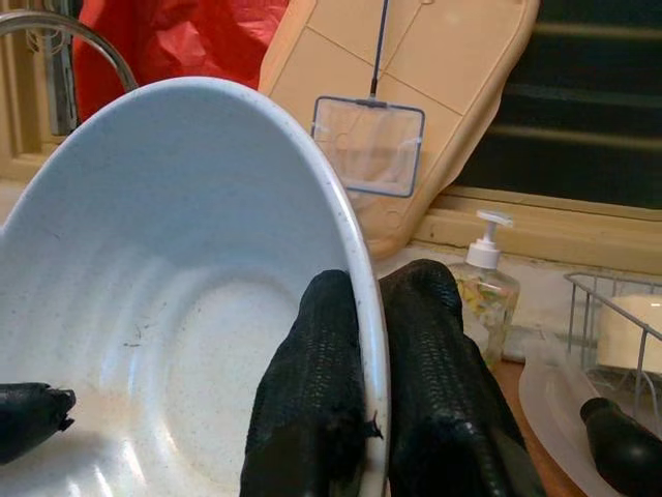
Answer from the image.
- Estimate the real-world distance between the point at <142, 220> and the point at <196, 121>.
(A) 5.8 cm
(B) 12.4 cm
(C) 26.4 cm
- (A) 5.8 cm
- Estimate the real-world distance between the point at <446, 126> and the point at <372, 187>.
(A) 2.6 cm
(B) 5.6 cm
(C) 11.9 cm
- (C) 11.9 cm
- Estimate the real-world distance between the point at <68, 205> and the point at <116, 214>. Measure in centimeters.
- 1.6 cm
